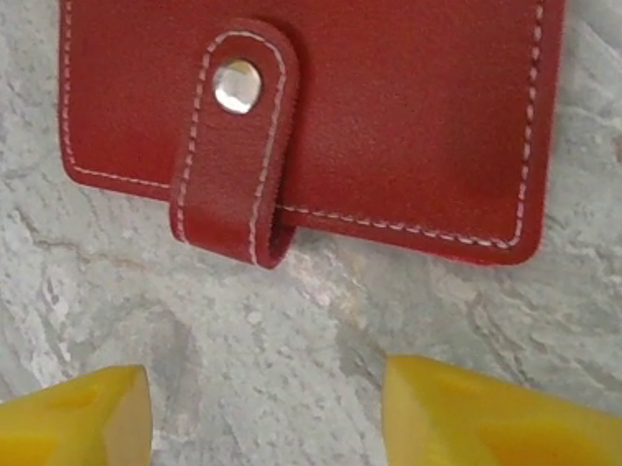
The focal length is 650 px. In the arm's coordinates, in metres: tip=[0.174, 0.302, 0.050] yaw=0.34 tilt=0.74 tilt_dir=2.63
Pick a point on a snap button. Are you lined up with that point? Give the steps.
Snap button: pixel (236, 81)
Where the gripper would land if lowered vertically: (359, 344)
Gap right in the picture ≈ -0.012 m
Gap up in the picture ≈ 0.049 m
Picture right, in the arm's axes = (cos(yaw), sin(yaw)) = (cos(0.34), sin(0.34)) = (0.943, 0.333)
Picture up, in the arm's axes = (-sin(yaw), cos(yaw)) = (-0.333, 0.943)
Move = gap right · picture right + gap up · picture up = -0.012 · (0.943, 0.333) + 0.049 · (-0.333, 0.943) = (-0.028, 0.042) m
New position = tip + move = (0.174, 0.302) + (-0.028, 0.042) = (0.146, 0.344) m
Length of the move = √((-0.028)² + 0.042²) = 0.050 m
Lined up (within 0.02 m)? 0.050 ≥ 0.02, so no
